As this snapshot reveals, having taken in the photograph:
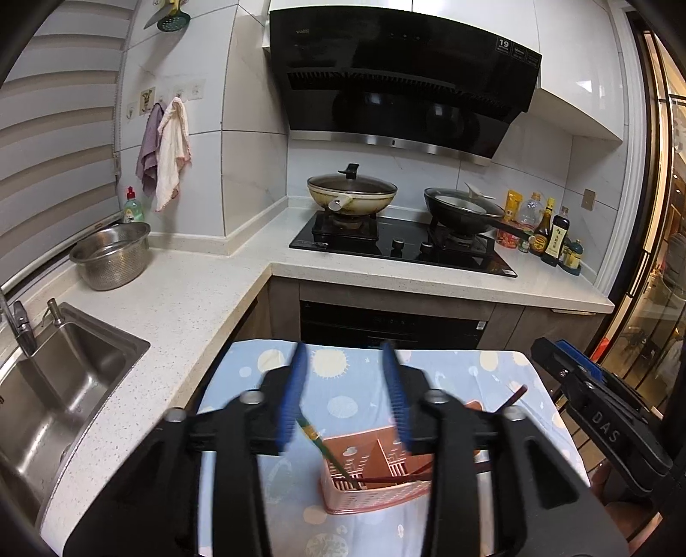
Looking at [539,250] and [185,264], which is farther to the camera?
[539,250]

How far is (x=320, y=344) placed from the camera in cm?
84.7

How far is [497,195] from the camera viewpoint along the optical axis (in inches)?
42.37

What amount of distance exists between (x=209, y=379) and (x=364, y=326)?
48.7 cm

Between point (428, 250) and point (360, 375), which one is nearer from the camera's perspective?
point (360, 375)

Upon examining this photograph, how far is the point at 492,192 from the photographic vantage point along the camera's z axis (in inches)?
42.26

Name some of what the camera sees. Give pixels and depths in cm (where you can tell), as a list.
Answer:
- blue patterned cloth [343, 386]: 43.2 cm
- steel colander [112, 255]
- steel sink [64, 386]
- green-handled utensil [326, 450]
- pink perforated utensil basket [378, 492]: 18.0 cm
- stove [403, 249]: 84.7 cm

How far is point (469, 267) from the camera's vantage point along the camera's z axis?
77.6 centimetres

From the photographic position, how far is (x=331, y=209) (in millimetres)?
829

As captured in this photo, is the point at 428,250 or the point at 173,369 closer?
the point at 173,369

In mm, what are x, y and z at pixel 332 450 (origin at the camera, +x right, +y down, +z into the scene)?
(-12, 173, 224)

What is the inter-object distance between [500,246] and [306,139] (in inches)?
38.40

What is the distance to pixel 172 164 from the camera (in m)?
0.553

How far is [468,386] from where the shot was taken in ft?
1.446

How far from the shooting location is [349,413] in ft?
1.260

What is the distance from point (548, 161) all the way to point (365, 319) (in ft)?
4.008

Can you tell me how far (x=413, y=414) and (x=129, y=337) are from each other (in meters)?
0.538

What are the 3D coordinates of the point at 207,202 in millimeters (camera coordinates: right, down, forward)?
(-378, -210, 644)
